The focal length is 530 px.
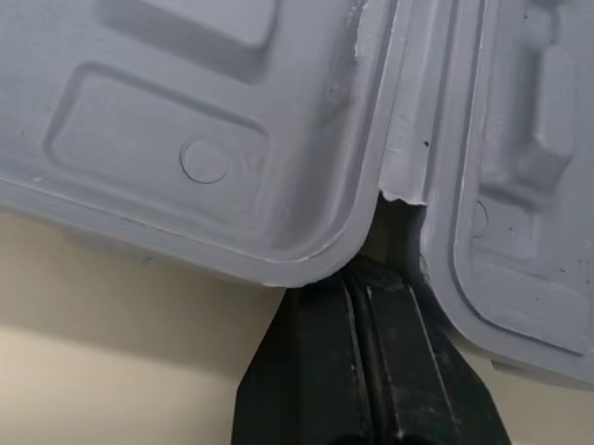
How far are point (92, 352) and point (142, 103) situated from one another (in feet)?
0.14

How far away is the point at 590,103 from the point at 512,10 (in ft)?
0.09

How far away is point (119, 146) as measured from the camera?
0.09 m

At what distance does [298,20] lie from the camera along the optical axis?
102mm

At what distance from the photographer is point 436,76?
90 mm

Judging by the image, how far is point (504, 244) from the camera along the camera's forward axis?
0.10 m

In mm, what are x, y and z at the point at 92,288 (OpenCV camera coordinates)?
(-33, 11, 85)

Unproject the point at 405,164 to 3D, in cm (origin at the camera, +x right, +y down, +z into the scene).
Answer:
(1.7, -0.9, 8.3)

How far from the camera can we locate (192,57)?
0.09 m

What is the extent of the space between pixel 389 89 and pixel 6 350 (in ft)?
0.24

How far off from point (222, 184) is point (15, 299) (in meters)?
0.04

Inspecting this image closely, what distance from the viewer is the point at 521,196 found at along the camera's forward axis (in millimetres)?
103

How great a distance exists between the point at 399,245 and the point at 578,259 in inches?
1.76

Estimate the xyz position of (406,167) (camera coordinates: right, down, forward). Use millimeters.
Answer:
(17, -9, 83)

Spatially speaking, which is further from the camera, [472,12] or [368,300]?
[472,12]

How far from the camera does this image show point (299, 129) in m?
0.10

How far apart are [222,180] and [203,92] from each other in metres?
0.02

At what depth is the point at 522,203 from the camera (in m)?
0.10

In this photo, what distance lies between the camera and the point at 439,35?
0.09 m

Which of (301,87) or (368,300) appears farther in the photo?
(301,87)
